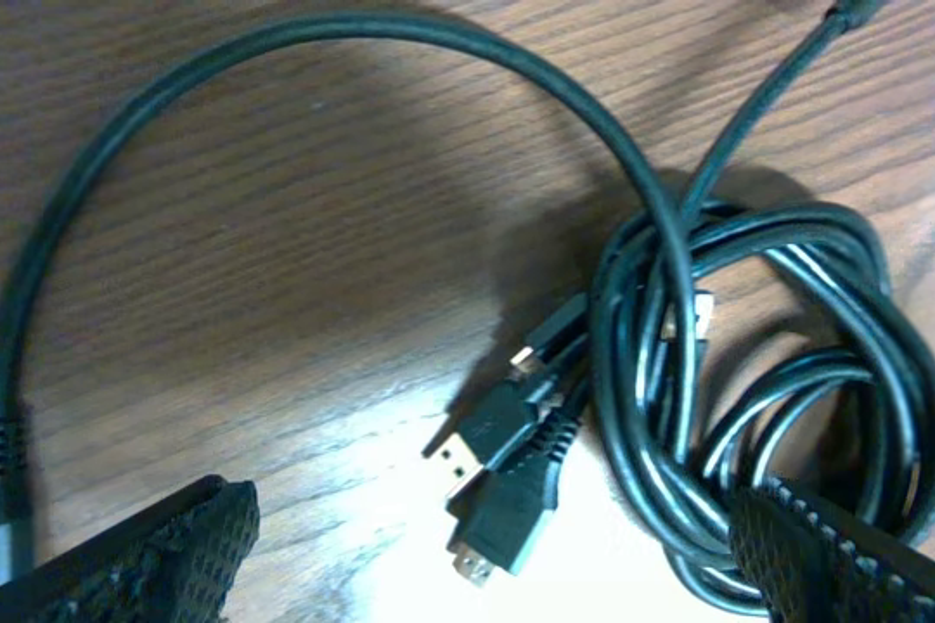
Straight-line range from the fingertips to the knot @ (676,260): 70 mm.
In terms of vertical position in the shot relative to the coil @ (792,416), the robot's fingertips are further down.
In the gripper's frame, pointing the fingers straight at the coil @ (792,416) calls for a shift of 90 mm to the right and 31 mm down.
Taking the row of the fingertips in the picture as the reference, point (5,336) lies above it.
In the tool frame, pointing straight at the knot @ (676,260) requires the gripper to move up.
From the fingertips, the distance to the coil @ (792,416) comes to 117 mm.
